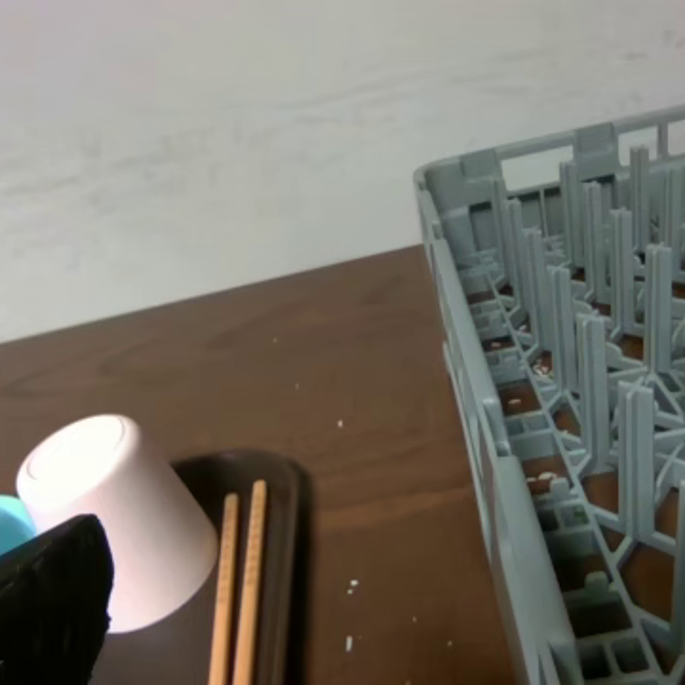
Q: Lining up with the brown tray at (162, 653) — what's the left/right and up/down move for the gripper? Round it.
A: 4 in to the left; 7 in down
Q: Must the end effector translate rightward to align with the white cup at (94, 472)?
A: No
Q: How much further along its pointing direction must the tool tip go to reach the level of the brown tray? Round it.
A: 5 in
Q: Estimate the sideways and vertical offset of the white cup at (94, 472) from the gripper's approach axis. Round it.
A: 5 in to the left; 4 in down
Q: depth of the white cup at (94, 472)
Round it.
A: 11 in
